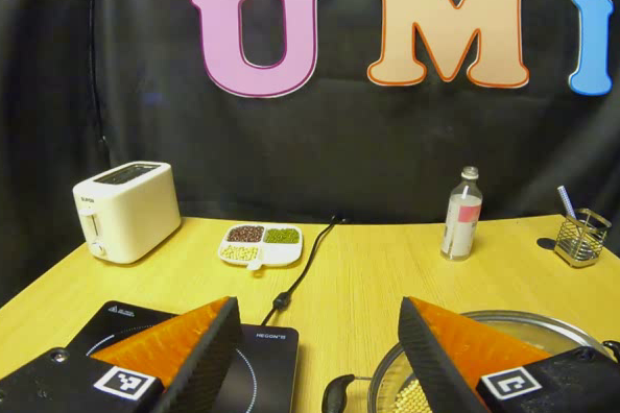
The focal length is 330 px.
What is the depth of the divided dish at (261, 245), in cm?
60.8
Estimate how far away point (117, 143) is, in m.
0.77
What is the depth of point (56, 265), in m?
0.47
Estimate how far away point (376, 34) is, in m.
0.61
